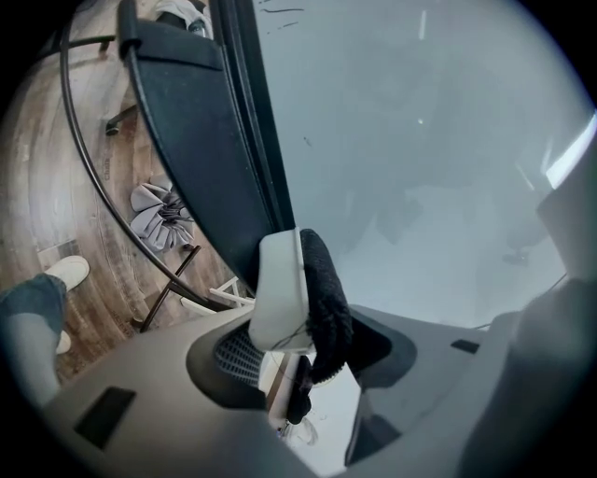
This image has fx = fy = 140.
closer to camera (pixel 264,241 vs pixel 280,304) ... pixel 280,304
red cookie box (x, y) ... Not in this picture
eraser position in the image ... 297,291
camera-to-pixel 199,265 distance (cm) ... 86
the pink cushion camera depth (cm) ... No pink cushion in this image
